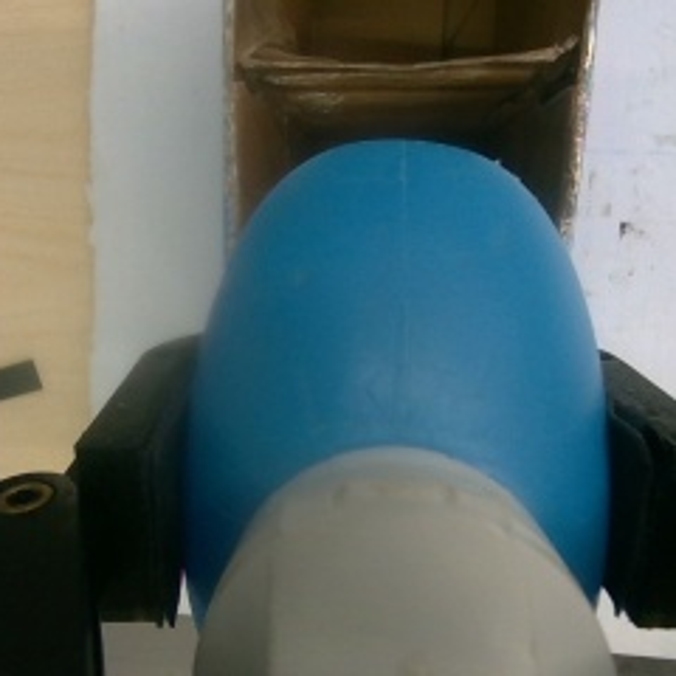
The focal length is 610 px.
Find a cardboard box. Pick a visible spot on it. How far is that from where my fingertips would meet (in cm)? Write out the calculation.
Where the fingertips would meet: pixel (362, 379), depth ~ 11.4 cm
Cardboard box: pixel (452, 71), depth ~ 19.2 cm
Forward = object depth - fingertip depth = 19.2 - 11.4 = 7.8 cm
Right of the fingertips ~ 3.5 cm
Down from the fingertips ~ -9.1 cm
Straight-line distance = sqrt(forward**2 + right**2 + down**2) = sqrt(7.8**2 + 3.5**2 + (-9.1)**2) = 12.5 cm
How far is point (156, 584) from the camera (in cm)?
7.4
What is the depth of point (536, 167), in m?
0.206
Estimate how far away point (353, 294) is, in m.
0.076
